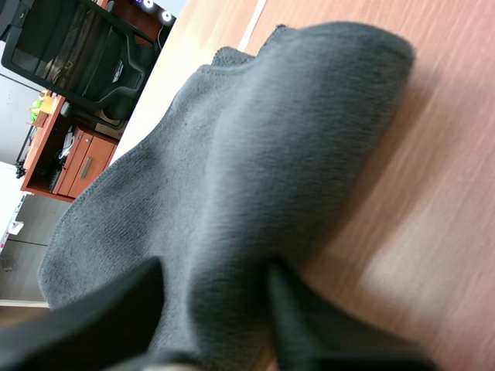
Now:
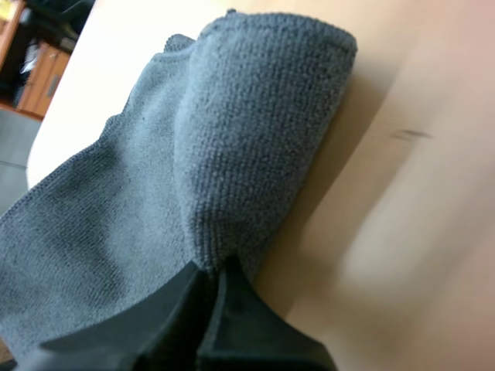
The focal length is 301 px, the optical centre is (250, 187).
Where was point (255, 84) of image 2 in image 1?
moved
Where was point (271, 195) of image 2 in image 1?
moved
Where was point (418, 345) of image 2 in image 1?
out of view
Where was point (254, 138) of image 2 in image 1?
moved
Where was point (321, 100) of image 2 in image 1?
moved
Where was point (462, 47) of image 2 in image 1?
out of view
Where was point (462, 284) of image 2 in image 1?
out of view
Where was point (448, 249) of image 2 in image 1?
out of view
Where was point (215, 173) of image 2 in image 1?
moved
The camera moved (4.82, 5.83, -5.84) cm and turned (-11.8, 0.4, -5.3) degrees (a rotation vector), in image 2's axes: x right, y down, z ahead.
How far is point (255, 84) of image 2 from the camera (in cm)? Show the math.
Match in image 1: it moved, so can't triangulate
Depth by eye ≈ 11.2 cm
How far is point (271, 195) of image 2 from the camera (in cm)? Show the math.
Match in image 1: it moved, so can't triangulate
Depth by eye ≈ 11.9 cm
